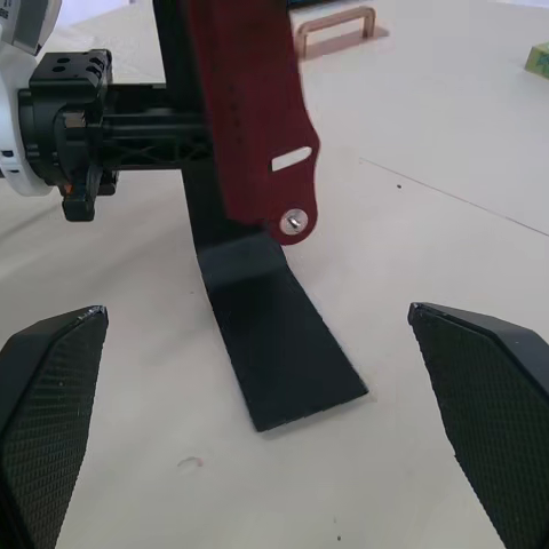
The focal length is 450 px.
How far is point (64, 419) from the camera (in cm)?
7.6
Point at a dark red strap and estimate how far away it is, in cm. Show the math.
Pixel: (260, 122)
Endpoints: (210, 127), (304, 107)
Apparent size = sqrt((304 - 210)**2 + (127 - 107)**2) = 96 px
Physical size ~ 3.3 cm
Distance from the camera = focal length * physical size / apparent size = 450 * 3.3 / 96 = 15.5 cm
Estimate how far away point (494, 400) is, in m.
0.073
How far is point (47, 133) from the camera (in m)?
0.183
